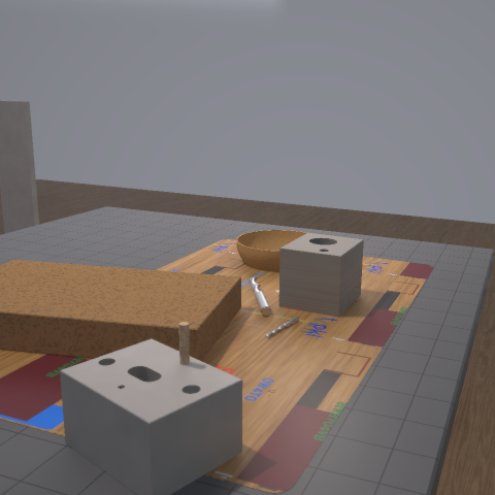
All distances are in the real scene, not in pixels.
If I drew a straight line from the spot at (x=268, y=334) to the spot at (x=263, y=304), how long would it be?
61 mm
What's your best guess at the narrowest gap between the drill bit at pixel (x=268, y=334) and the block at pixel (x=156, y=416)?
144 mm
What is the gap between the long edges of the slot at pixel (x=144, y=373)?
13 mm
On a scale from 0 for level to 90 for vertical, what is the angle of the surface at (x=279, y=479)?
0°
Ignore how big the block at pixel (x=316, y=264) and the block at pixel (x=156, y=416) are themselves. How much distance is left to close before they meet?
224 mm
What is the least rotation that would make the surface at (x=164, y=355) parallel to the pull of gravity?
90°
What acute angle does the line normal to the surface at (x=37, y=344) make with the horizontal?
0°
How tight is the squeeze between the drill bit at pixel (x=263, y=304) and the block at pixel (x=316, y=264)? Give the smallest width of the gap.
12 mm
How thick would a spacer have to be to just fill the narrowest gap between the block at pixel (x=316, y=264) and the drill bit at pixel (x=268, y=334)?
28 mm
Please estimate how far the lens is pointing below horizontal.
15°
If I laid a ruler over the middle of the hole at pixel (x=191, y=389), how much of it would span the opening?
11 mm
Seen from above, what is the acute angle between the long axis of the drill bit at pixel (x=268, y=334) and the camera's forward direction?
35°
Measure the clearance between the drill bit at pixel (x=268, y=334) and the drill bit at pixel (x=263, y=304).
26 mm
